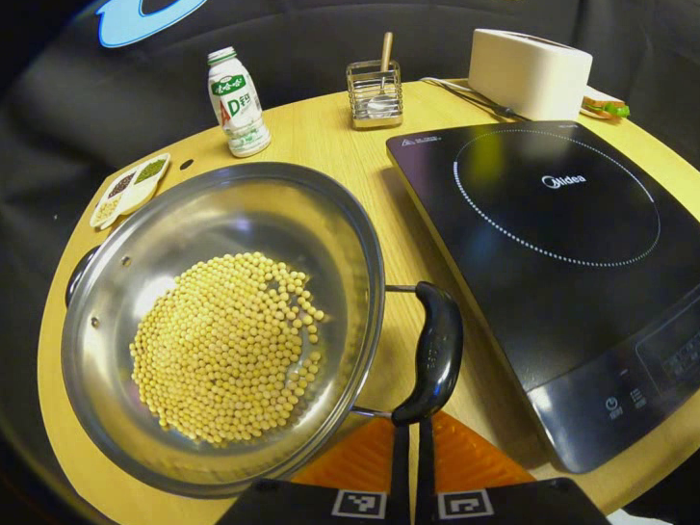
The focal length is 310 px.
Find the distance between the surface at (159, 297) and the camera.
25.9 centimeters.

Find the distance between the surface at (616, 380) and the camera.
11.0 centimeters.

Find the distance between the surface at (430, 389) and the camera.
10.9 centimeters.

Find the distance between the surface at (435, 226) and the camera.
20.4 centimeters.

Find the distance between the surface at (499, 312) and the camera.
15.5 centimeters.

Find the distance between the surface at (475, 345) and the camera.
18.8 centimeters.

